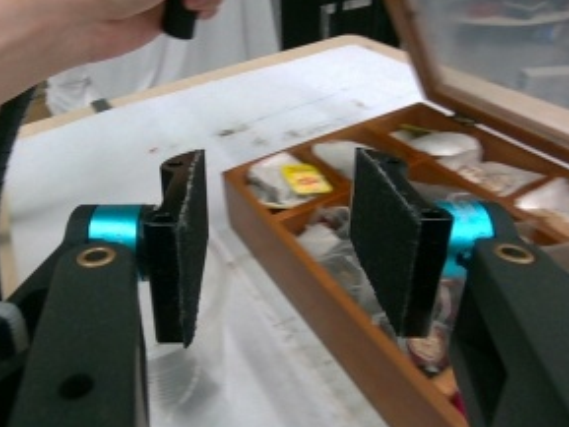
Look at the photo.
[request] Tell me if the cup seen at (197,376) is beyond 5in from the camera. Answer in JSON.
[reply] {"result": true}
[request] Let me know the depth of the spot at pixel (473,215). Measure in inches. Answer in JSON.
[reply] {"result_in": 4}
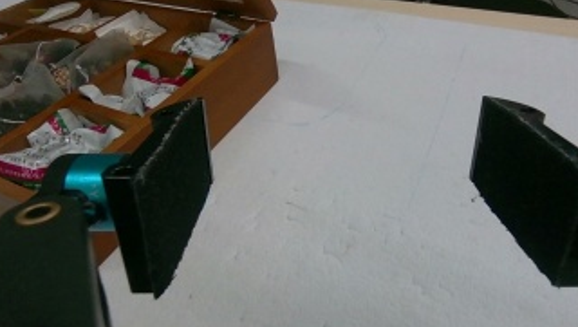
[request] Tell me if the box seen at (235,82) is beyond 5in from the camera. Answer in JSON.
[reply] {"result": true}
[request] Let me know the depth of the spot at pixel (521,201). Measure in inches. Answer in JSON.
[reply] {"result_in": 3}
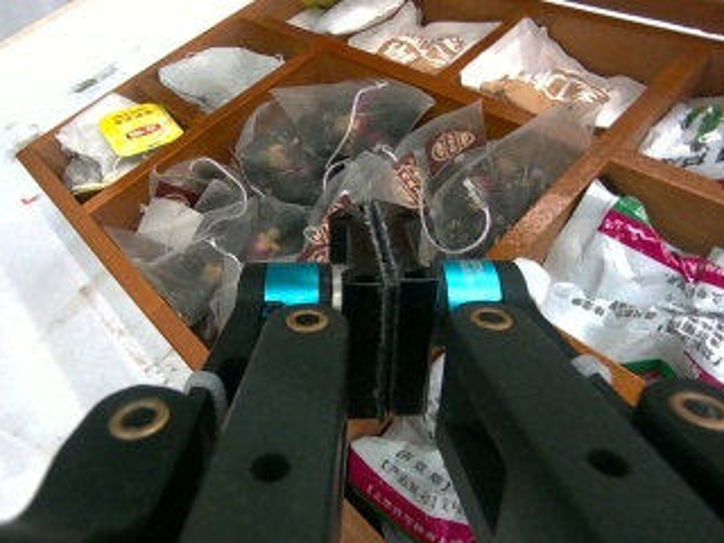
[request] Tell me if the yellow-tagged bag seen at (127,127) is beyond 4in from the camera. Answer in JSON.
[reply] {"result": true}
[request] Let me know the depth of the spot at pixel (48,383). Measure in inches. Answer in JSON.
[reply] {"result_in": 8}
